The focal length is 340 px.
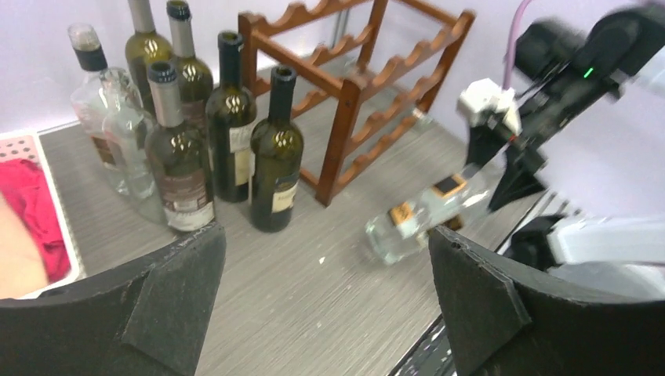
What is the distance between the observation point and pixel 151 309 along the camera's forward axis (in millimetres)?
90

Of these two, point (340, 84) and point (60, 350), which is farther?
point (340, 84)

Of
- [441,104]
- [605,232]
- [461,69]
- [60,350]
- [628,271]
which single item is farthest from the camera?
[441,104]

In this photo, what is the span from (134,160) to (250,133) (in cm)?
16.0

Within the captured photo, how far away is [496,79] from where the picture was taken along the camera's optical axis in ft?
2.506

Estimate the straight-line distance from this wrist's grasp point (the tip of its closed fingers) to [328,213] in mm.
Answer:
480

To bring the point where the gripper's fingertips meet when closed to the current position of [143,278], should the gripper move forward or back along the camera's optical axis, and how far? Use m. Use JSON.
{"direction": "back", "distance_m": 0.063}

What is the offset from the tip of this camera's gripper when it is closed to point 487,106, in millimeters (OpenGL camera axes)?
(180, 113, -236)

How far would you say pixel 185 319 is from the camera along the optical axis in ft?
0.357

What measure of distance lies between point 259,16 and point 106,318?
1.784 feet

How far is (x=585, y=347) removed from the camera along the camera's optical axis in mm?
56

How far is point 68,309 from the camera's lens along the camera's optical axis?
0.062m

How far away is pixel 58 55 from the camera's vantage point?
22.94 inches

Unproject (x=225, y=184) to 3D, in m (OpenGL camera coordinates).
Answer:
(-0.179, 0.010, -0.569)

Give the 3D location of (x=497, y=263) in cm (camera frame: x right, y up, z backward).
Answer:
(4.7, -2.1, -9.5)

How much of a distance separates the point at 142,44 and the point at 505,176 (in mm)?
546

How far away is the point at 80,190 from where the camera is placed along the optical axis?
1.845 ft

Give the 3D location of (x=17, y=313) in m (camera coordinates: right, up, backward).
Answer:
(-0.049, -0.019, -0.053)

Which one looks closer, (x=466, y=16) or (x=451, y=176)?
(x=451, y=176)

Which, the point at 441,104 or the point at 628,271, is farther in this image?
the point at 441,104

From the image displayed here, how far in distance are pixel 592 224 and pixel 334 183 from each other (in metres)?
0.379

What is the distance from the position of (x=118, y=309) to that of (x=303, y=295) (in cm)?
46.6

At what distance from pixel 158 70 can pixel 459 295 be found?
0.351 metres

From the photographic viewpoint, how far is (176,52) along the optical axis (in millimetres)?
473

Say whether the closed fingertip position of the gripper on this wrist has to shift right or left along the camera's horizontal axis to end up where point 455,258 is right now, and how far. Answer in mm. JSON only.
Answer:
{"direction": "right", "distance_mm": 44}

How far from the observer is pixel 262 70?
0.873 m

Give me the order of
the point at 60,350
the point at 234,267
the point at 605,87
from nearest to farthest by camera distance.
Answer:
the point at 60,350 < the point at 605,87 < the point at 234,267
